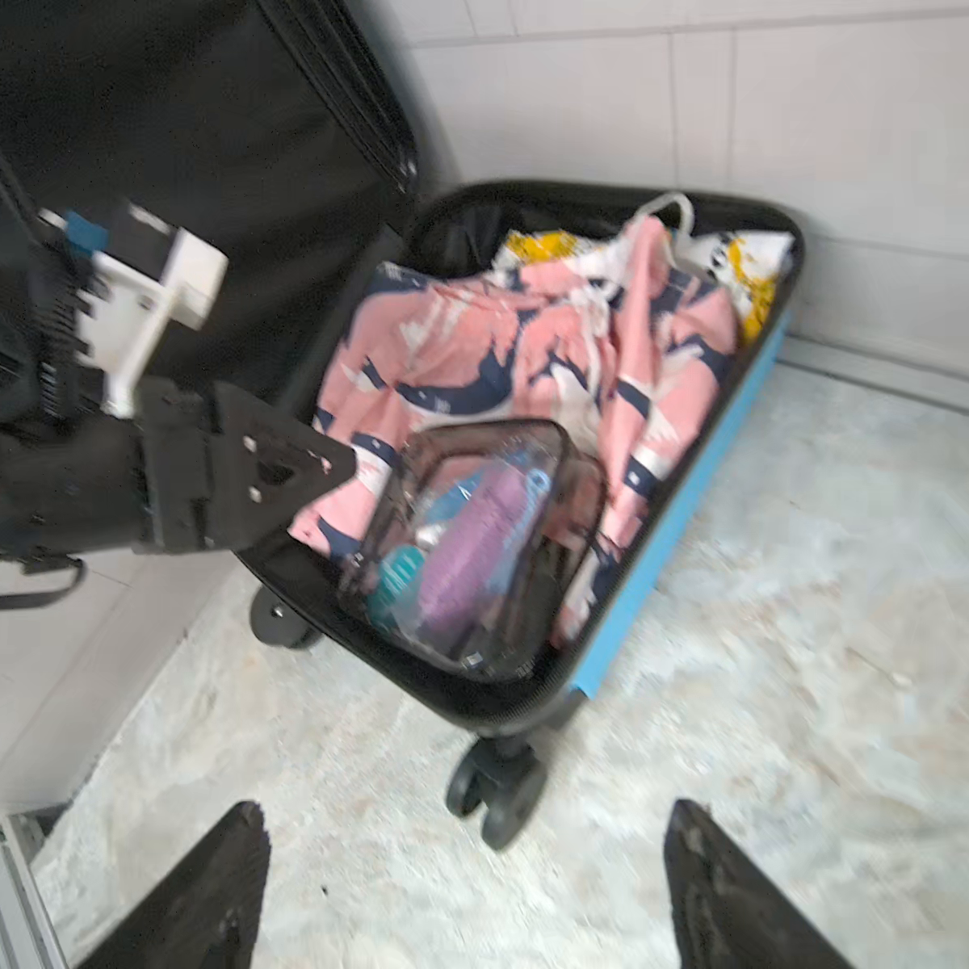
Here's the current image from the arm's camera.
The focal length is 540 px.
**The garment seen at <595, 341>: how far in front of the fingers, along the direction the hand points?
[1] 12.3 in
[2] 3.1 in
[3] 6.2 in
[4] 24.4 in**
1

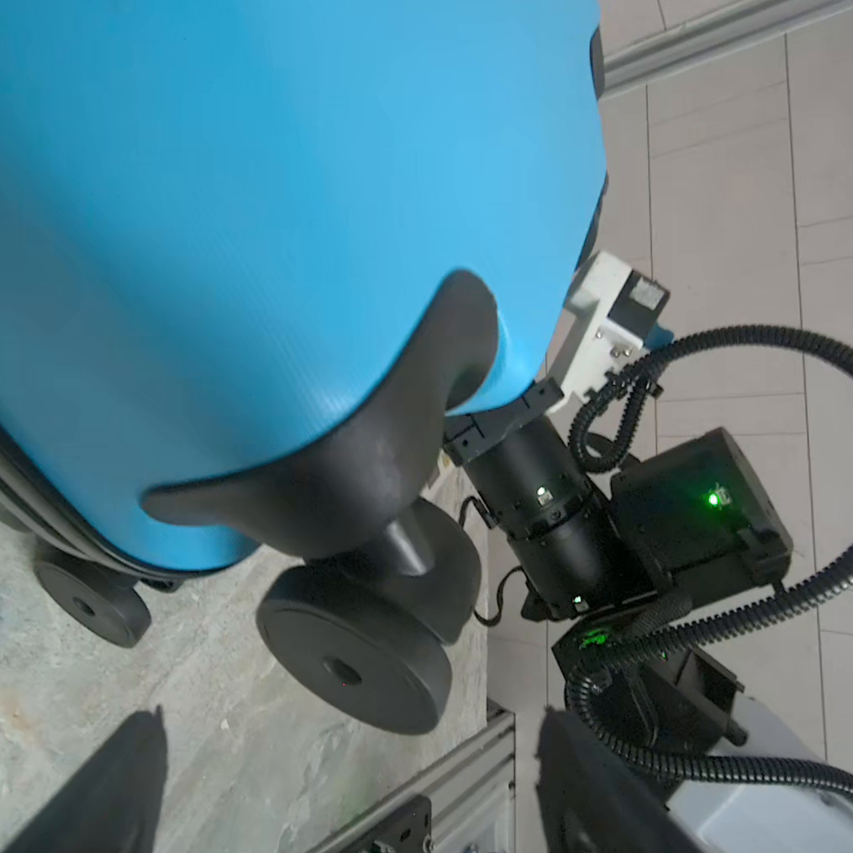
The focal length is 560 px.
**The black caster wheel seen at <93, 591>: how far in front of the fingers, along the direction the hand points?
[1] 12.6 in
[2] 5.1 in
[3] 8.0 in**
2

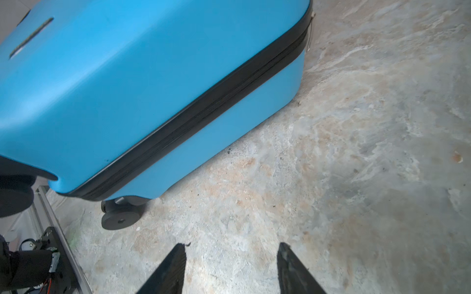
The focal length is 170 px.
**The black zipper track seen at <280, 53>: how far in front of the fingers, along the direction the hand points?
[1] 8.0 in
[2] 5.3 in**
2

